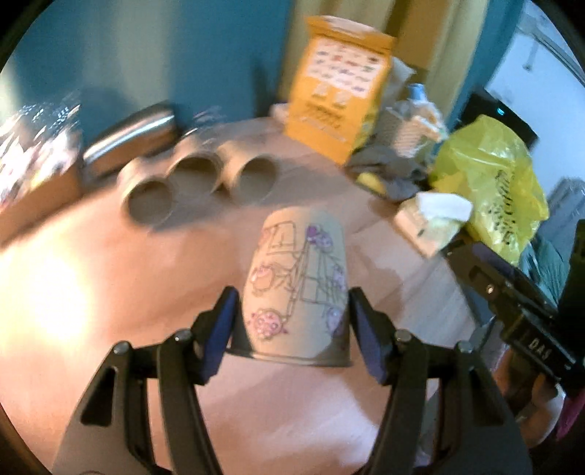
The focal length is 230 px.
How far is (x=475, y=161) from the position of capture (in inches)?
11.51

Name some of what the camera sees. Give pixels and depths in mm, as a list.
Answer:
- orange paper bag [336, 98]: 320 mm
- paper cup [298, 285]: 96 mm
- steel flask [128, 143]: 259 mm
- wooden table [109, 292]: 185 mm

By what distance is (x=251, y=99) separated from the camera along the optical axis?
0.42 metres

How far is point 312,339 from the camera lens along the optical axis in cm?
8.3

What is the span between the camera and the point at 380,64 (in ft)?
0.83

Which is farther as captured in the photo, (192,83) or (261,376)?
(192,83)

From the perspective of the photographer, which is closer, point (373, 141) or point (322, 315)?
point (322, 315)

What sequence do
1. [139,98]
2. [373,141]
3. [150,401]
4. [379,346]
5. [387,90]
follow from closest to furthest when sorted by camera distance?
[379,346], [150,401], [139,98], [387,90], [373,141]

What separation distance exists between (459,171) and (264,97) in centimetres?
43.4

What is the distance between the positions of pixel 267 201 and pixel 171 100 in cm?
27.9

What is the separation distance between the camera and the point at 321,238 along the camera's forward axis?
0.11m

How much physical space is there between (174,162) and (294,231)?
210 mm

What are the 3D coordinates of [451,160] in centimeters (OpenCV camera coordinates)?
(28.4, -13.5, 31.0)

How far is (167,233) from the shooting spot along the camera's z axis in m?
0.25

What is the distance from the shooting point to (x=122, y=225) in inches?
9.38

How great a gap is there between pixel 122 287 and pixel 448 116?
37.40 inches

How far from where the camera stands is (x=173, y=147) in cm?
33.4

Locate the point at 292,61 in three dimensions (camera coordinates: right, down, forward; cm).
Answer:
(0.1, -39.5, 39.2)
